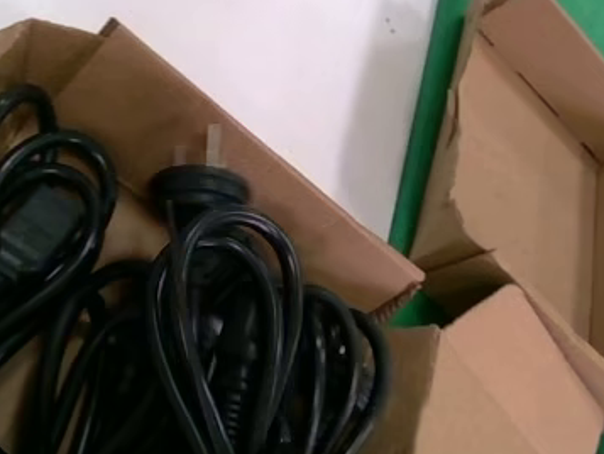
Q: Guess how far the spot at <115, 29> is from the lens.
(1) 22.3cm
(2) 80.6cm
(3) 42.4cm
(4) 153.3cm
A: 1
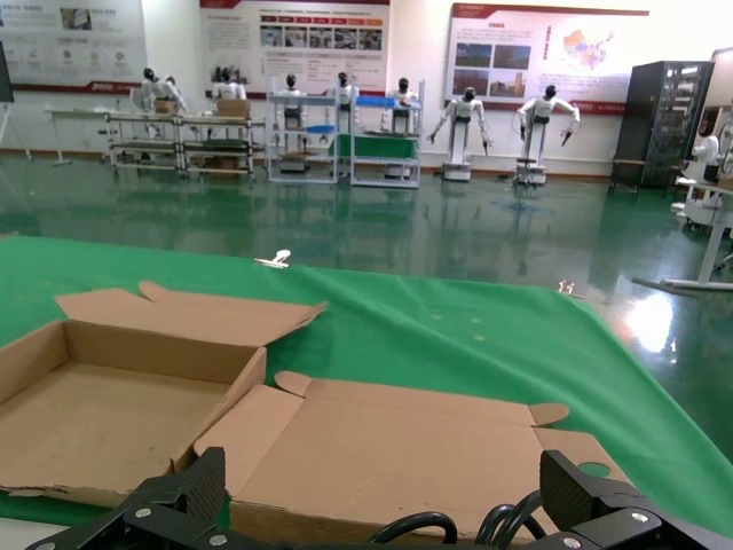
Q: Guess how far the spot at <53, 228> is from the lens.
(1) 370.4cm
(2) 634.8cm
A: 1
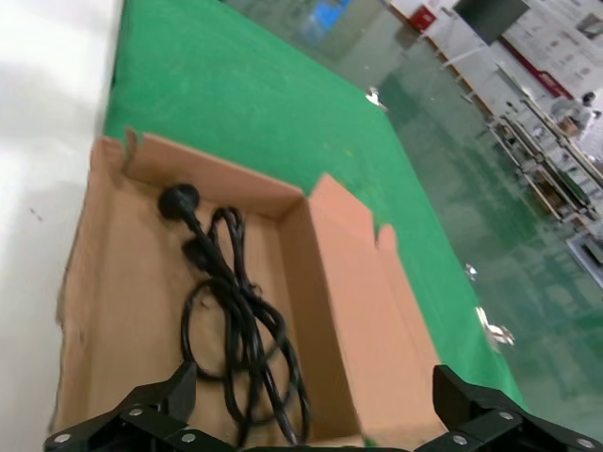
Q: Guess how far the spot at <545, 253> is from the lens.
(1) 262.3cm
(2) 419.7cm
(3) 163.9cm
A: 2
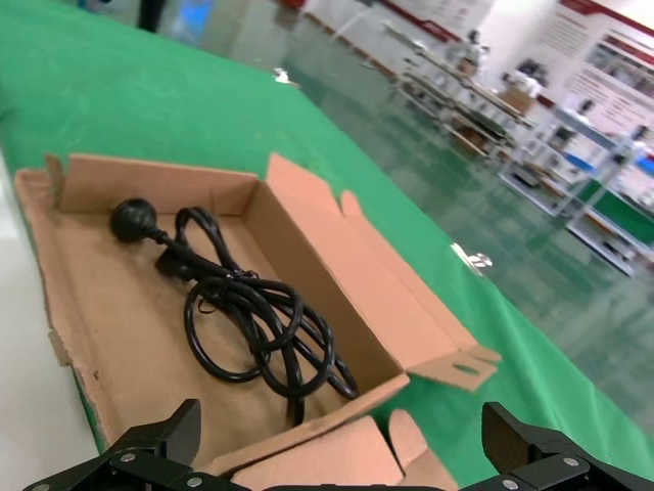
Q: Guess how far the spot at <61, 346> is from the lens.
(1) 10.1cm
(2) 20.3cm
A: 2
